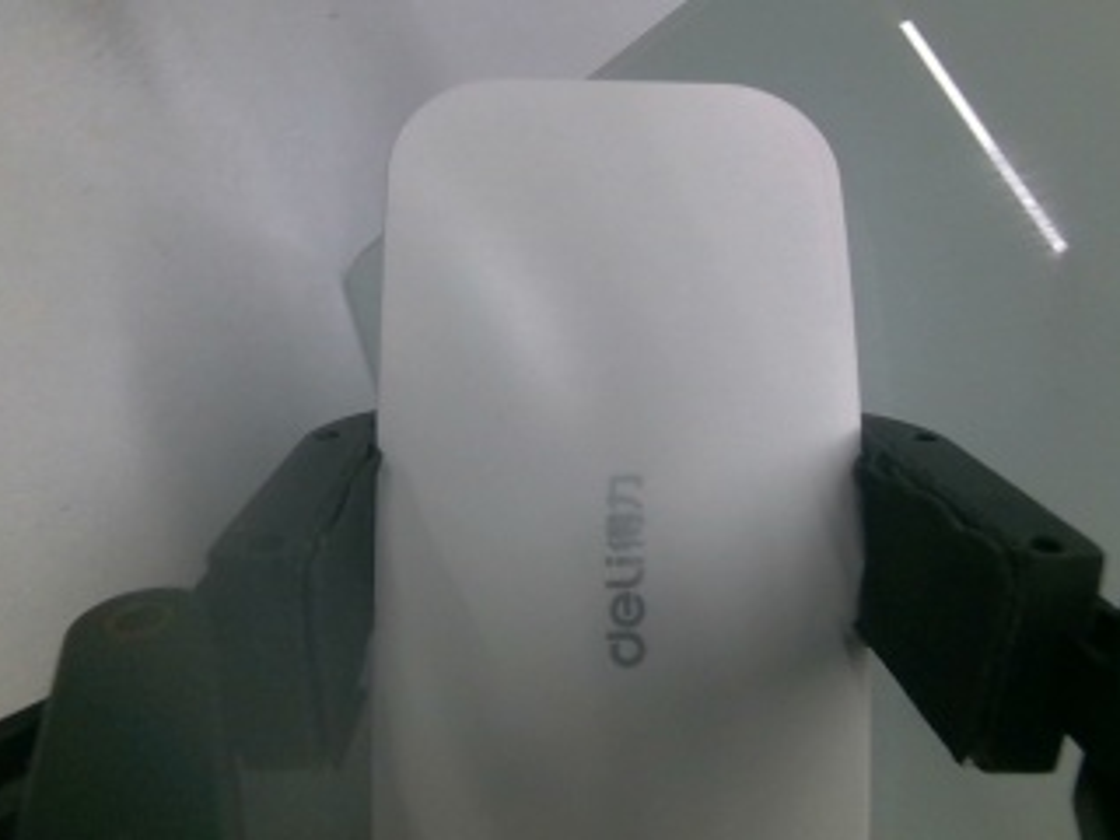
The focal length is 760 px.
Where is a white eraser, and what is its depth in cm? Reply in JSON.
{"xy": [624, 684], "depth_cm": 7.5}
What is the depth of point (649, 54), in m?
0.135
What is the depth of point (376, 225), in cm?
18.6
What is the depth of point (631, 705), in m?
0.075
